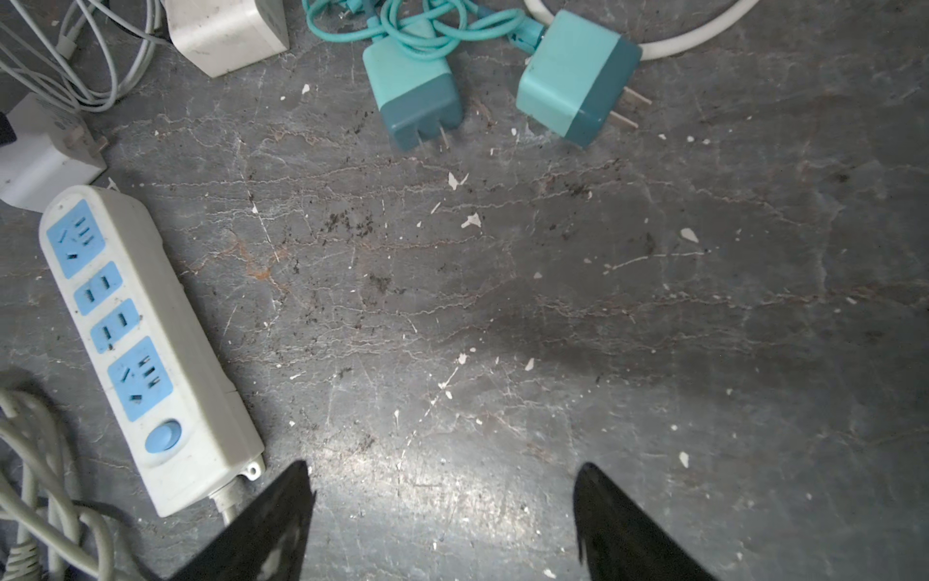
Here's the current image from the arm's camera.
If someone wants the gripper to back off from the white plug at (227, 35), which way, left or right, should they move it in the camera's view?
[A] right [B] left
[A] right
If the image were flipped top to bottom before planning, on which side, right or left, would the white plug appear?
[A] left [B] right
[A] left
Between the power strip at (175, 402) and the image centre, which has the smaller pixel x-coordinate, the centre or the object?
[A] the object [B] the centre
[A] the object
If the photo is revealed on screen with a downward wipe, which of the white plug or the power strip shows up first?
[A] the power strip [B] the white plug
[B] the white plug
